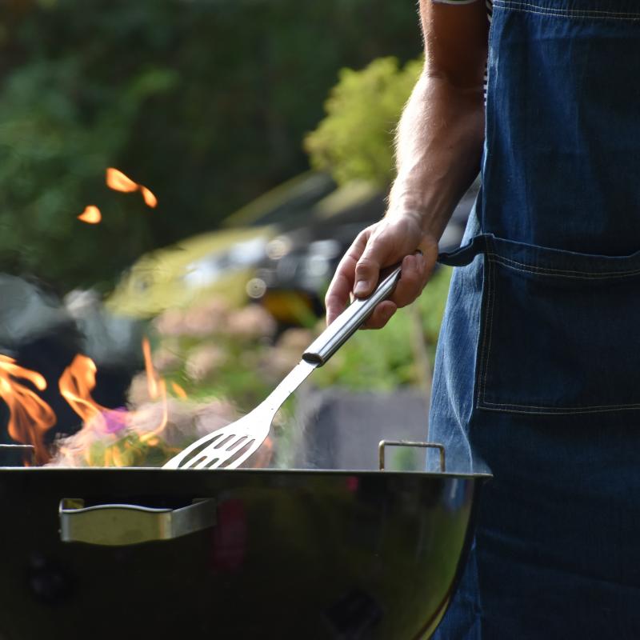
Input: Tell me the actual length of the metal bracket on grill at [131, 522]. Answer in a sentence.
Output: The overall length of the metal bracket on grill at [131, 522] works out to 0.16 m.
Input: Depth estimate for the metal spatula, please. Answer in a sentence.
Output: Seen from the camera, the metal spatula lies at a depth of 1.95 m.
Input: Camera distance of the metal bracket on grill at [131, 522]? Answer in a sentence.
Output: The distance from the camera to the metal bracket on grill at [131, 522] comes out to 1.72 m.
